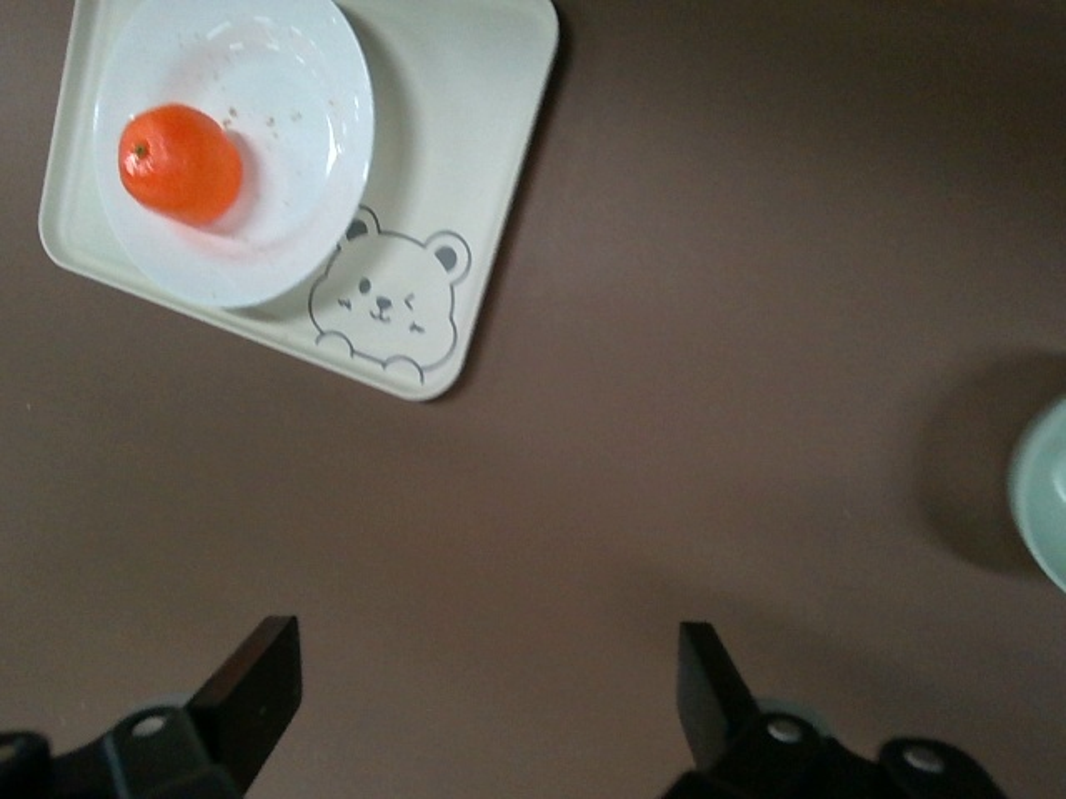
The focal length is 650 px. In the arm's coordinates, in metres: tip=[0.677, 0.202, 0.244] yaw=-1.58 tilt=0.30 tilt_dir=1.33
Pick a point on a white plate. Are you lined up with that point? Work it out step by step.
White plate: pixel (275, 67)
Spot straight below the gripper: (632, 479)
Gap right in the picture ≈ -0.247 m
Gap up in the picture ≈ 0.281 m
Picture right, in the arm's axes = (cos(yaw), sin(yaw)) = (cos(-1.58), sin(-1.58)) = (-0.009, -1.000)
Picture up, in the arm's axes = (-sin(yaw), cos(yaw)) = (1.000, -0.009)
Move = gap right × picture right + gap up × picture up = -0.247 × (-0.009, -1.000) + 0.281 × (1.000, -0.009) = (0.283, 0.244) m
Target = tip + move = (0.677, 0.202) + (0.283, 0.244) = (0.960, 0.446) m
Length of the move = √(0.283² + 0.244²) = 0.374 m
Lined up (within 0.02 m)? 0.374 ≥ 0.02, so no
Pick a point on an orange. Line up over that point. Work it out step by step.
Orange: pixel (179, 162)
Spot straight below the gripper: (632, 479)
Gap right in the picture ≈ -0.283 m
Gap up in the picture ≈ 0.204 m
Picture right, in the arm's axes = (cos(yaw), sin(yaw)) = (cos(-1.58), sin(-1.58)) = (-0.009, -1.000)
Picture up, in the arm's axes = (-sin(yaw), cos(yaw)) = (1.000, -0.009)
Move = gap right × picture right + gap up × picture up = -0.283 × (-0.009, -1.000) + 0.204 × (1.000, -0.009) = (0.207, 0.281) m
Target = tip + move = (0.677, 0.202) + (0.207, 0.281) = (0.884, 0.483) m
Length of the move = √(0.207² + 0.281²) = 0.349 m
Lined up before moving (within 0.02 m)? 0.349 ≥ 0.02, so no
